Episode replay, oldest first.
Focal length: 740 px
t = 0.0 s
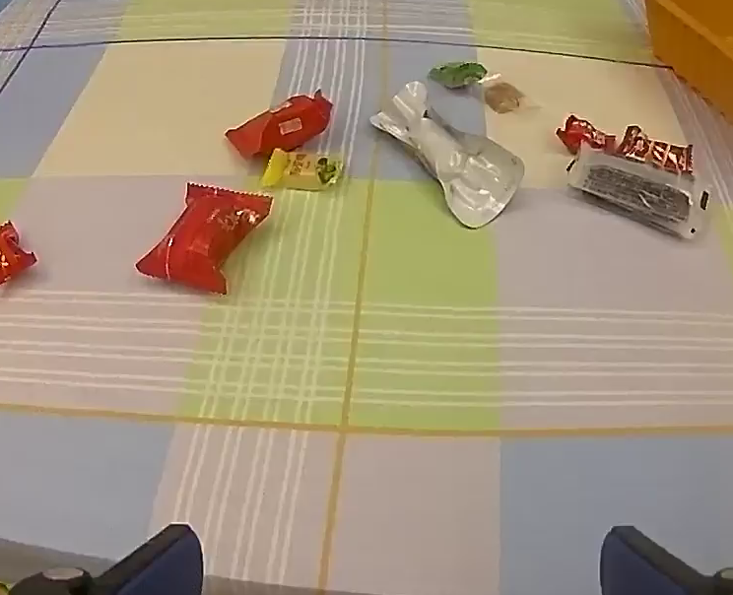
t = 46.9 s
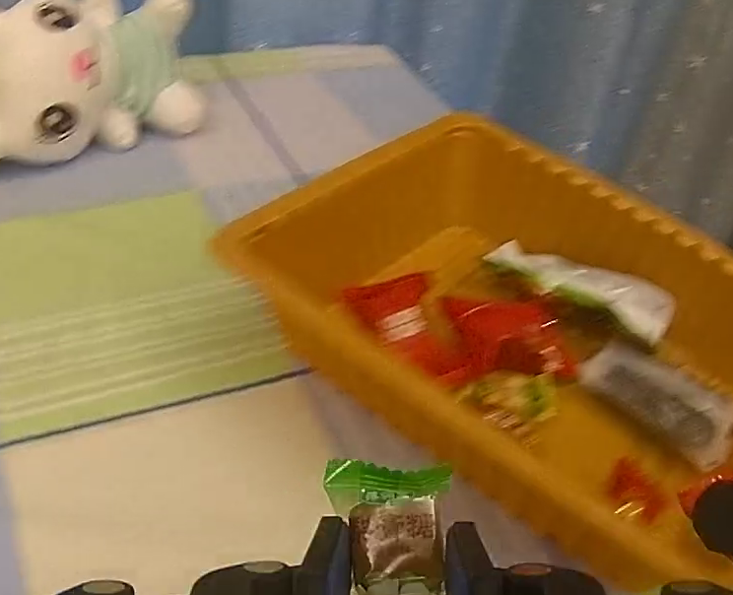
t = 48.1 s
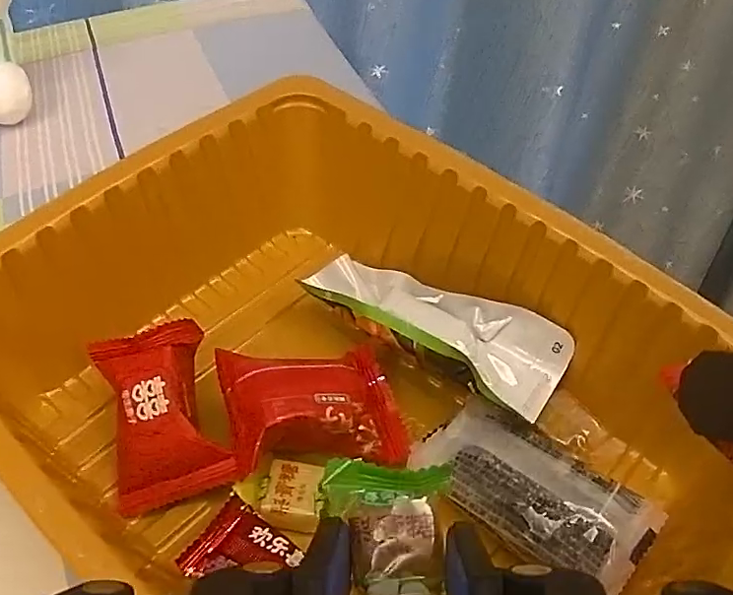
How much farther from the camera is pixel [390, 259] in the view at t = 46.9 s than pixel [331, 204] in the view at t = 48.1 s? 0.09 m.
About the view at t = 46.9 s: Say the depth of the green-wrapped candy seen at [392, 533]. 0.14 m.
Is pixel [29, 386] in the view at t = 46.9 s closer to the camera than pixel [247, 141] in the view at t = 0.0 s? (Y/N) Y.
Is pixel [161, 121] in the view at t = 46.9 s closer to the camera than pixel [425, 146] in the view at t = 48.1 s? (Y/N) N.
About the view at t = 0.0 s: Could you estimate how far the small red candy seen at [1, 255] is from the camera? 0.37 m.
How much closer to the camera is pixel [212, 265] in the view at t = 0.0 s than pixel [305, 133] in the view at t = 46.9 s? 0.19 m.
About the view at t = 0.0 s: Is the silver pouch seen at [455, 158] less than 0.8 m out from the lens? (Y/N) Y.
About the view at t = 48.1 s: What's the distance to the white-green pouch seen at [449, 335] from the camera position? 0.27 m.
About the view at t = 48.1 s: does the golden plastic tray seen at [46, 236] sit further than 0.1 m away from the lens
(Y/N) Y.
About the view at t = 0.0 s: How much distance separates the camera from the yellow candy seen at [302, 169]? 0.43 m.
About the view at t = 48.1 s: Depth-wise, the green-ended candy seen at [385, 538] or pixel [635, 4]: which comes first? The green-ended candy seen at [385, 538].
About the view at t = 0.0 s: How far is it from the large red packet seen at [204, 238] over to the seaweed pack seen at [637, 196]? 0.25 m.
